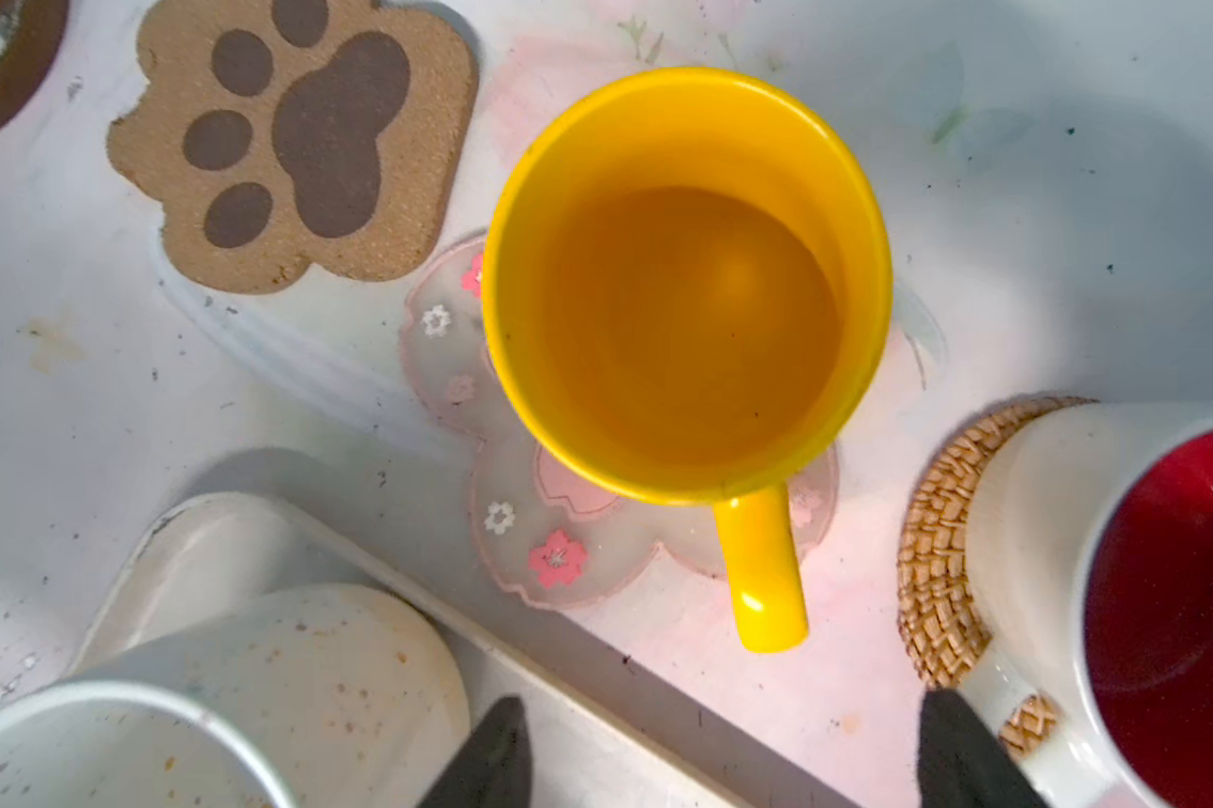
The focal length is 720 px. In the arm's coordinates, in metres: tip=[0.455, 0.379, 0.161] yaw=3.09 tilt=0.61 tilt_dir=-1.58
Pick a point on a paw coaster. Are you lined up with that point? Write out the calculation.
Paw coaster: at (289, 140)
Going straight down, the gripper lands at: (720, 608)
Error right in the picture ~ -0.154 m
Error up in the picture ~ 0.128 m
Picture right, in the arm's axes = (cos(yaw), sin(yaw)) = (cos(3.09), sin(3.09)) = (-0.999, 0.052)
Picture up, in the arm's axes = (-sin(yaw), cos(yaw)) = (-0.052, -0.999)
Move = error right * picture right + error up * picture up = -0.154 * (-0.999, 0.052) + 0.128 * (-0.052, -0.999) = (0.147, -0.136) m
New position = tip + move = (0.455, 0.379) + (0.147, -0.136) = (0.602, 0.243) m
Length of the move = sqrt(0.147**2 + (-0.136)**2) = 0.200 m
Lined up (within 0.02 m)? 0.200 >= 0.02, so no
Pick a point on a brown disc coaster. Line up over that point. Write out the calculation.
Brown disc coaster: at (945, 634)
Going straight down, the gripper lands at: (720, 608)
Error right in the picture ~ 0.069 m
Error up in the picture ~ -0.022 m
Picture right, in the arm's axes = (cos(yaw), sin(yaw)) = (cos(3.09), sin(3.09)) = (-0.999, 0.052)
Picture up, in the arm's axes = (-sin(yaw), cos(yaw)) = (-0.052, -0.999)
Move = error right * picture right + error up * picture up = 0.069 * (-0.999, 0.052) + (-0.022) * (-0.052, -0.999) = (-0.068, 0.026) m
New position = tip + move = (0.455, 0.379) + (-0.068, 0.026) = (0.387, 0.405) m
Length of the move = sqrt((-0.068)**2 + 0.026**2) = 0.073 m
Lined up to begin with (within 0.02 m)? 0.073 >= 0.02, so no
